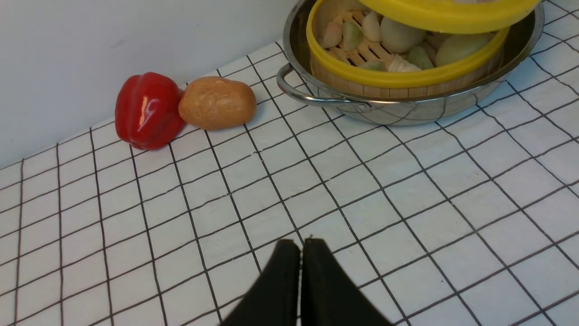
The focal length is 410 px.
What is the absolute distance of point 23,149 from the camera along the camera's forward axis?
0.539 metres

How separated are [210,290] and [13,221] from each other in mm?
272

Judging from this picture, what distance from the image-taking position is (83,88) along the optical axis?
0.522 meters

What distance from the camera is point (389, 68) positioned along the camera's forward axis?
1.451ft

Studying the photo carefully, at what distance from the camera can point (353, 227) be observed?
38.9 cm

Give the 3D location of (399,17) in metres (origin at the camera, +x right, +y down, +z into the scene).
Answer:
(0.096, -0.135, 0.367)

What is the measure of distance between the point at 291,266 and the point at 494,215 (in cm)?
33.1

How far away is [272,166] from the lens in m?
0.454

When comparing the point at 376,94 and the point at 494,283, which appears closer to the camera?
the point at 494,283

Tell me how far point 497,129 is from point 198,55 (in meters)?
0.384

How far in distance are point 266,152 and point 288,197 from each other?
0.070 m

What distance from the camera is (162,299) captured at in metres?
0.379

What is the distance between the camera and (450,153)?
0.423 m

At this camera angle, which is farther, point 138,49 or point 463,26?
point 138,49

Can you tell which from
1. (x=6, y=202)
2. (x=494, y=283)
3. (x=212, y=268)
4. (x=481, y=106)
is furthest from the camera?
(x=6, y=202)

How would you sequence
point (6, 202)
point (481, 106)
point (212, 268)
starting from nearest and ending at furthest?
1. point (212, 268)
2. point (481, 106)
3. point (6, 202)

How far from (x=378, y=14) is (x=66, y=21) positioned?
14.02 inches

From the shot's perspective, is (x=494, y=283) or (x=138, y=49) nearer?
(x=494, y=283)

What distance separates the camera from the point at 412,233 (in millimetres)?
374

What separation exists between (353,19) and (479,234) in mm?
300

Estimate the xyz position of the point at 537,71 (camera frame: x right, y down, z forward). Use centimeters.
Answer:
(28.4, -11.1, 47.4)

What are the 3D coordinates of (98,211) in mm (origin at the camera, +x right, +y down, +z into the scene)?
(-216, 49, 460)
